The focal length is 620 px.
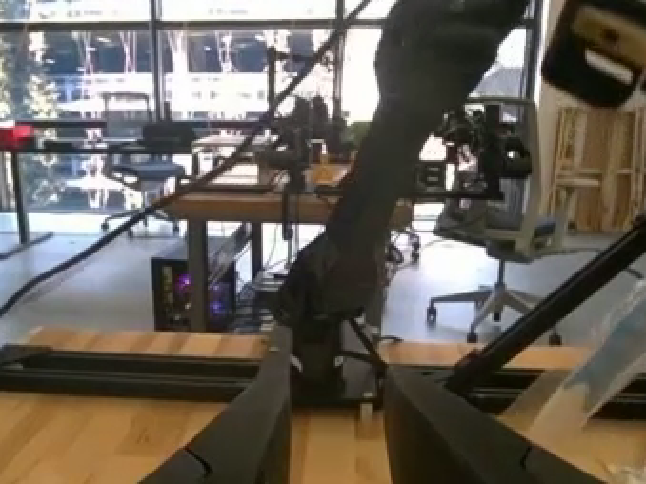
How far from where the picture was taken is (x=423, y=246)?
427.7cm

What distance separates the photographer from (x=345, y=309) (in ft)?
2.01

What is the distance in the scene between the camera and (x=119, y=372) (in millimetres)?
672

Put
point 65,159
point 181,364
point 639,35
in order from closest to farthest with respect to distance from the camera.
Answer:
point 639,35 < point 181,364 < point 65,159

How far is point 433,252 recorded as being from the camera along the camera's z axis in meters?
4.29

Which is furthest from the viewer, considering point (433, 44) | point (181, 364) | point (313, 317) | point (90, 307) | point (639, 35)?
point (90, 307)

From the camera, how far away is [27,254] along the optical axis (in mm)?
4282

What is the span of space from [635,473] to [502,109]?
1949 mm

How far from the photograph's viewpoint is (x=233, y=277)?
2.70 metres

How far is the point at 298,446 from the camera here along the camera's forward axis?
56.4cm

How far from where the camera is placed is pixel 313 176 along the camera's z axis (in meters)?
2.06

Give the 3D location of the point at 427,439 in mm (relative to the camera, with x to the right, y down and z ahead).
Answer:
(14, 26, 82)

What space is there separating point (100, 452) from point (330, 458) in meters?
0.21

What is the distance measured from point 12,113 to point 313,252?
483.8cm

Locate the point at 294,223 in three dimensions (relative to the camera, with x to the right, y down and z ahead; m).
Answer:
(-0.086, -0.051, 1.810)

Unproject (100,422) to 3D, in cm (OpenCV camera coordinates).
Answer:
(-22.3, 18.0, 59.7)

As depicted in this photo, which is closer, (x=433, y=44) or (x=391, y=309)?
(x=433, y=44)

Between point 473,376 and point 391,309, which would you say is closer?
point 473,376

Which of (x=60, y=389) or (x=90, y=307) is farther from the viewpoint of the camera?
(x=90, y=307)

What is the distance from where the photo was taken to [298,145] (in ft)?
6.09

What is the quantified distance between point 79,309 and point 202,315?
1.60 meters

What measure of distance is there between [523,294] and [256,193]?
1.76 metres

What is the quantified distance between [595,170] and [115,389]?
4.35 m
